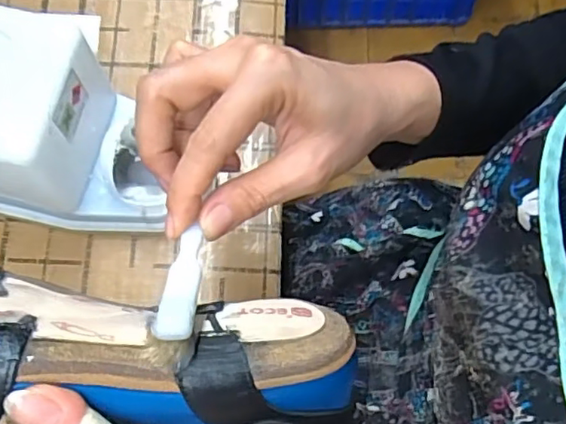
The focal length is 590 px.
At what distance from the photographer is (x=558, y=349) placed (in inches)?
8.04

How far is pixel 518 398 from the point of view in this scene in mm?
203

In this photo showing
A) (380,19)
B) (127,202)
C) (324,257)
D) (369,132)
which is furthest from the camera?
(380,19)

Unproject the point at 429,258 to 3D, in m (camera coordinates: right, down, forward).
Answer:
(0.106, 0.036, 0.426)

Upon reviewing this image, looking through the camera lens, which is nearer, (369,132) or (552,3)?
(369,132)

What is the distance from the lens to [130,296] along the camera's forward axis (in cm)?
41.6

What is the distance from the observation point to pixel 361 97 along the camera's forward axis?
0.275 metres

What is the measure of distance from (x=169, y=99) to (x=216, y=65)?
0.083 ft

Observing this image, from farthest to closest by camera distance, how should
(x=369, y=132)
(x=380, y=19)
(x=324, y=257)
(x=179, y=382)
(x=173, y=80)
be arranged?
1. (x=380, y=19)
2. (x=324, y=257)
3. (x=369, y=132)
4. (x=173, y=80)
5. (x=179, y=382)

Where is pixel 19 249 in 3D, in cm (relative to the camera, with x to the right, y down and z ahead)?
(-18.6, 2.9, 42.3)

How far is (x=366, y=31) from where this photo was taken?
1495 millimetres

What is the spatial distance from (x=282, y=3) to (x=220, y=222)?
0.310m

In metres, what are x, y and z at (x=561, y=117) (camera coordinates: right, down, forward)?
(0.110, -0.036, 0.240)

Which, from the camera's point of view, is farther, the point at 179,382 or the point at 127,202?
the point at 127,202

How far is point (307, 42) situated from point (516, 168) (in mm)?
1299

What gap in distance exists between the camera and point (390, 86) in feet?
0.976

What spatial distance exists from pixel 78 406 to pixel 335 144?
0.491 ft

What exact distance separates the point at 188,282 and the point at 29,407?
2.80 inches

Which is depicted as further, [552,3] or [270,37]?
[552,3]

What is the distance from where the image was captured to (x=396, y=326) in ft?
1.340

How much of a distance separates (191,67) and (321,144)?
0.204ft

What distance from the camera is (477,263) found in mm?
255

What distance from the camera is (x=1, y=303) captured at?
22.2cm
